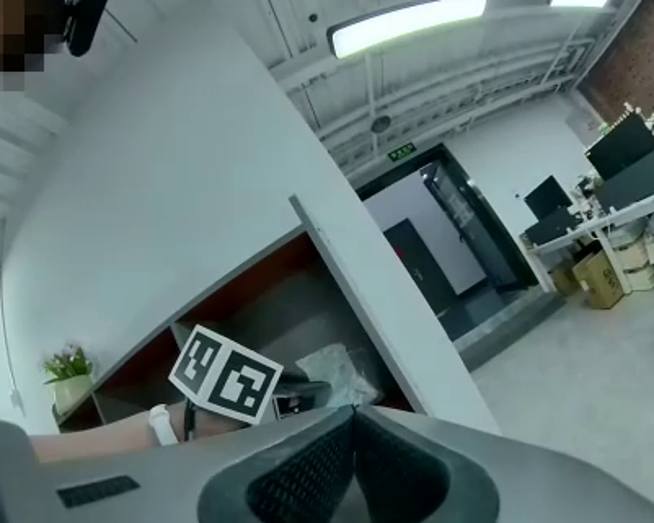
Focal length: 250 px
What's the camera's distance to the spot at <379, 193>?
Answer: 374 cm from the camera.
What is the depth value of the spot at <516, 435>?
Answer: The camera is 107 cm from the spot at <516, 435>.
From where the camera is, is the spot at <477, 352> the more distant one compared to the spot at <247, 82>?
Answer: yes
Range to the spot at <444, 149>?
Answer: Estimated at 326 cm.
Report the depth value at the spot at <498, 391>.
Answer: Estimated at 164 cm.
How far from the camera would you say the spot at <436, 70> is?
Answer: I'd say 214 cm.
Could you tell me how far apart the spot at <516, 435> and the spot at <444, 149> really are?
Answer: I'd say 361 cm.
